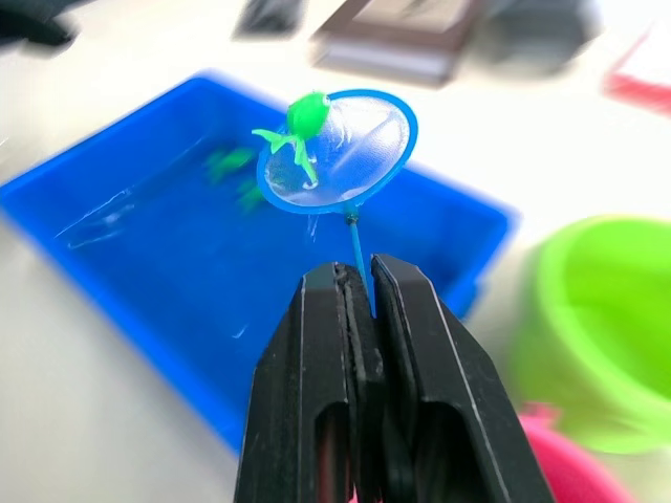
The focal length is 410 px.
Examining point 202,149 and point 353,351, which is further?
point 202,149

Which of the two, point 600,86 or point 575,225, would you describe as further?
point 600,86

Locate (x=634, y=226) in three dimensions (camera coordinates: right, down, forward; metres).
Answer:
(0.144, -0.010, 0.195)

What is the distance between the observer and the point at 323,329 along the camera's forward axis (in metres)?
0.064

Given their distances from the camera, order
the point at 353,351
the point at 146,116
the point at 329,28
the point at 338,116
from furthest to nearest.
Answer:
the point at 329,28, the point at 146,116, the point at 338,116, the point at 353,351

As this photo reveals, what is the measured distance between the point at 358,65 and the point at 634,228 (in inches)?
13.19

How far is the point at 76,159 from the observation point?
0.301 meters

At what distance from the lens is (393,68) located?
0.434 metres

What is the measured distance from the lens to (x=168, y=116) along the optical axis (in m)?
0.338

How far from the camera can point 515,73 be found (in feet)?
1.346

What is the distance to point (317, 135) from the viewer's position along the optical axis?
191 mm

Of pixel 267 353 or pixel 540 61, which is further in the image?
pixel 540 61

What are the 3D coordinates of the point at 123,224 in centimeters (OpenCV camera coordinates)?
(-17.2, -1.9, 32.9)

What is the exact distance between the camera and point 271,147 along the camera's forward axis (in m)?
0.198

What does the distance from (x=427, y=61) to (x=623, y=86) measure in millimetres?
188

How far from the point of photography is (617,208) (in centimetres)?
30.3

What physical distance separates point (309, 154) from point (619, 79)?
1.217 ft

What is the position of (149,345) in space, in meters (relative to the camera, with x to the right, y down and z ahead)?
(-0.094, 0.049, 0.205)

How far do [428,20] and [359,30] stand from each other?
3.13 inches

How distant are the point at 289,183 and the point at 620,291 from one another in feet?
0.621

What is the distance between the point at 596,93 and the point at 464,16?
0.550ft

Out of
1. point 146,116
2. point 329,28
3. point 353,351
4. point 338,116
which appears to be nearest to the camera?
point 353,351

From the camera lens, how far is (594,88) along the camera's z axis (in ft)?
1.278
